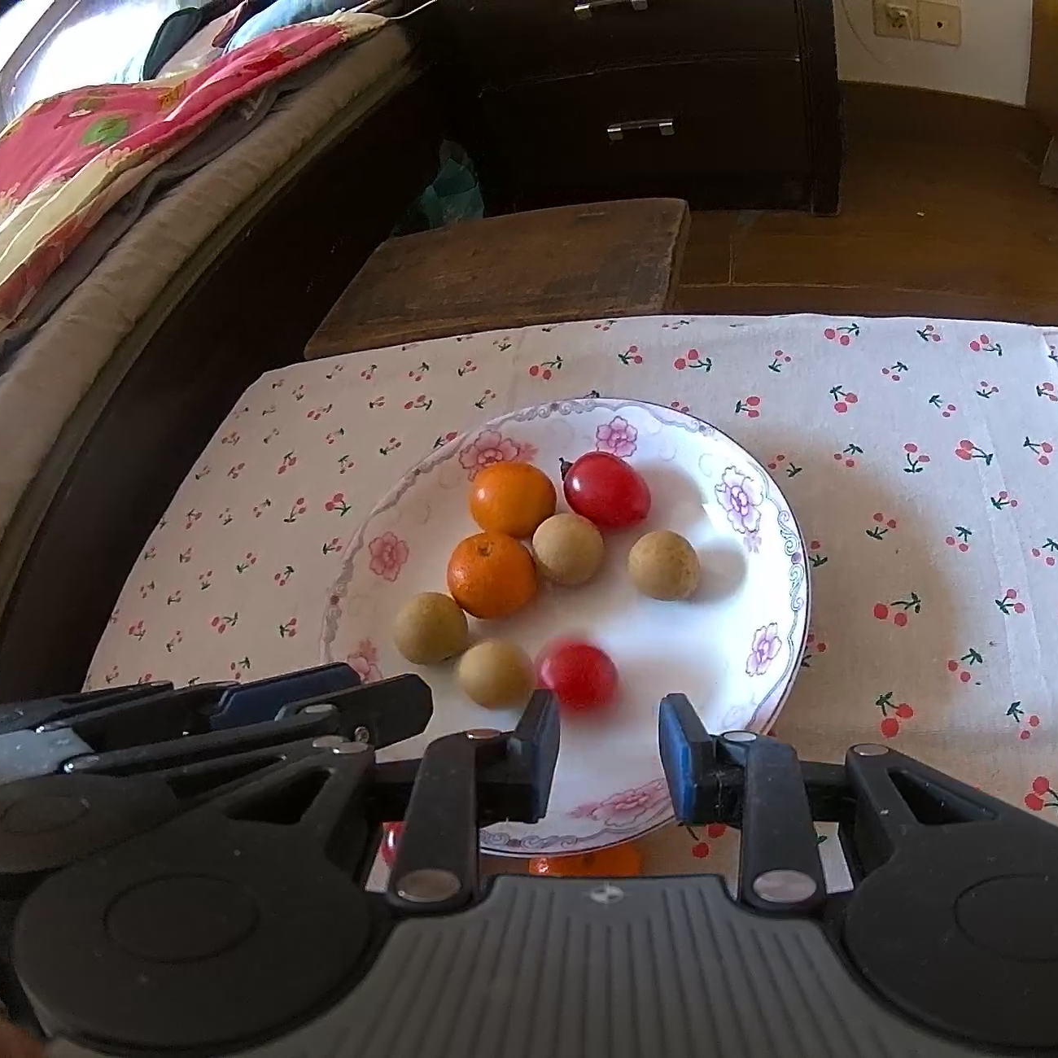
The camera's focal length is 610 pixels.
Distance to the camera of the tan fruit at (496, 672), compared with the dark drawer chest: closer.
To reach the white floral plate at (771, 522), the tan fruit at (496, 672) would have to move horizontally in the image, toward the right.
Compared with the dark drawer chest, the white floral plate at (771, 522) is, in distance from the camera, closer.
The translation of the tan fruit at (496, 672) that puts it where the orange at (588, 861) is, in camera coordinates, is 3.2cm to the right, 5.3cm down and 3.4cm back.
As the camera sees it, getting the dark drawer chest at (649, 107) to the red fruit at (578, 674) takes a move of 7.0cm to the left, 65.3cm down and 44.0cm back.
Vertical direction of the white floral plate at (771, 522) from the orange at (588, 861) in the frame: up
